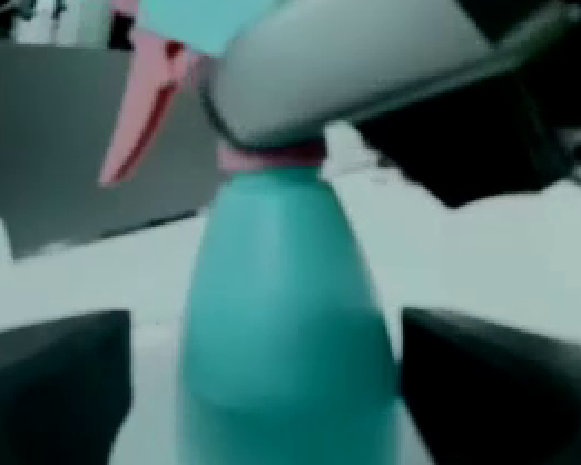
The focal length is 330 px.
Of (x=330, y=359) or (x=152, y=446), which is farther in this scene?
(x=152, y=446)

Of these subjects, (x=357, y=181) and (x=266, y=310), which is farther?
(x=357, y=181)

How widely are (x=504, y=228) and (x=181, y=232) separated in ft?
1.383

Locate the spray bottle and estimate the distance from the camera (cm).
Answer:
(283, 399), 7.6 cm

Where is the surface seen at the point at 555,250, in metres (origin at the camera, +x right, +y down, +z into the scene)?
(0.282, 0.032, 0.319)

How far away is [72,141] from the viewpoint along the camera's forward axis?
1.105 ft

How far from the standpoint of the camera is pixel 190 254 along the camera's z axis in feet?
1.237

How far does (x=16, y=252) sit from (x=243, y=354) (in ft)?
1.230

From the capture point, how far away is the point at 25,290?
0.883 feet

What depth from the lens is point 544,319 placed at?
22.3 cm

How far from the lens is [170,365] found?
209mm

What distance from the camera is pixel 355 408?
0.088 meters

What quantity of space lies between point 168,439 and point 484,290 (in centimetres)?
25.4

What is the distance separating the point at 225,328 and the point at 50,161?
0.366 m

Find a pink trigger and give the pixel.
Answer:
[134,112]

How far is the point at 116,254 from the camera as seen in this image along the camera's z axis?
1.195 ft

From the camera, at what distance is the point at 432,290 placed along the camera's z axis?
28.4 cm

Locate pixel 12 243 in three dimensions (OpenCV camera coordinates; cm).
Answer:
(-30.8, 2.8, 31.3)

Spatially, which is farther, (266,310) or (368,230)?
(368,230)
